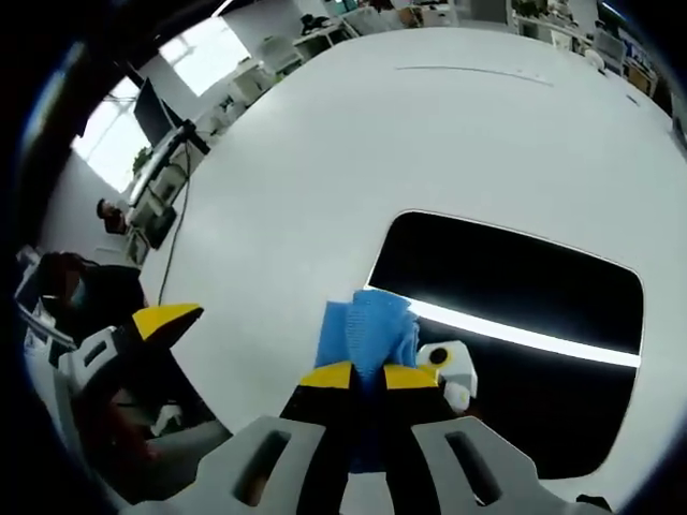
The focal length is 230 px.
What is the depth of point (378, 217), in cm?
18.0
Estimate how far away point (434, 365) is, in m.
0.117
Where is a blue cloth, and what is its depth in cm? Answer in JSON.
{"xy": [368, 332], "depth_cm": 11.0}
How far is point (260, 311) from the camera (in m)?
0.184
